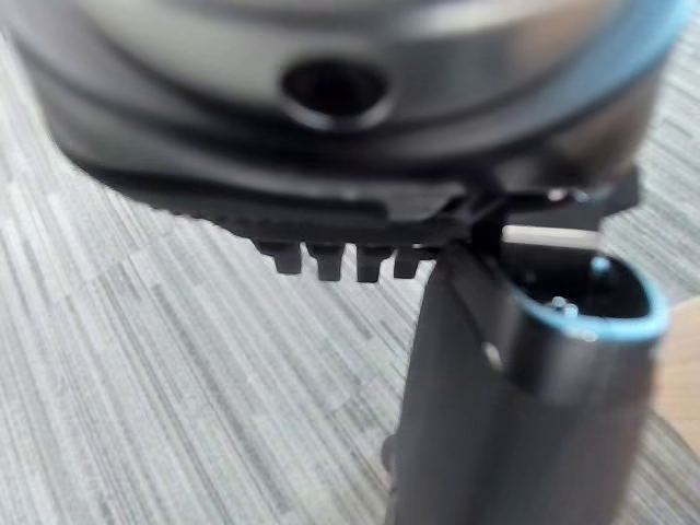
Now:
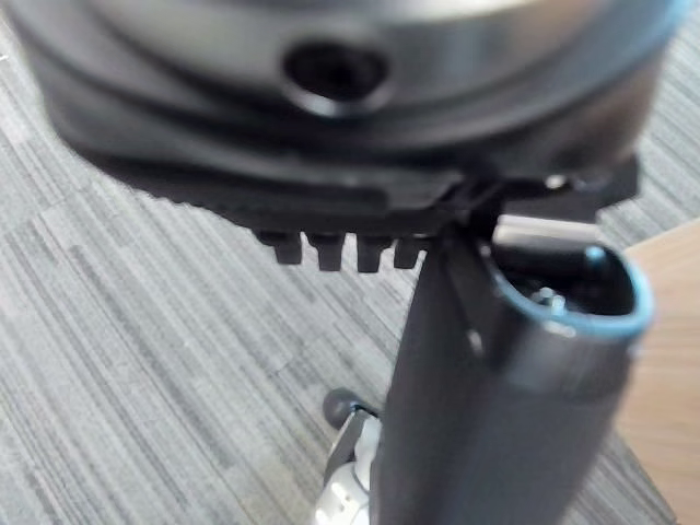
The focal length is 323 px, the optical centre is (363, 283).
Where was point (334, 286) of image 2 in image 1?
[389, 322]
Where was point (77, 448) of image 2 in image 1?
[146, 480]
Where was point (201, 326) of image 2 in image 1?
[263, 362]
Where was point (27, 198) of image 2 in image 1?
[119, 243]
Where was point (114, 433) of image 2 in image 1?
[180, 467]
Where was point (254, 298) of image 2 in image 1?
[312, 334]
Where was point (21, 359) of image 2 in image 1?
[104, 390]
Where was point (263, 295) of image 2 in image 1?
[321, 332]
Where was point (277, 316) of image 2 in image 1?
[334, 354]
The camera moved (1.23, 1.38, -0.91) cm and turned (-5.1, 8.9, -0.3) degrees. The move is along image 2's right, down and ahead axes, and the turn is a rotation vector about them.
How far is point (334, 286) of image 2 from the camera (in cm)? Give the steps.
Match in image 1: (389, 322)
Lens distortion: small
Corrected for the turn = (389, 322) rotated by (5.1, -8.9, 0.3) degrees = (339, 293)
Disparity in y = 293 - 286 = 7 px, too small to triangulate
Depth by eye: about 56.5 cm
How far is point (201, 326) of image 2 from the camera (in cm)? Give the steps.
Match in image 1: (263, 362)
Lens distortion: small
Corrected for the turn = (263, 362) rotated by (5.1, -8.9, 0.3) degrees = (207, 335)
Disparity in y = 335 - 326 = 9 px, too small to triangulate
Depth by eye: about 52.5 cm
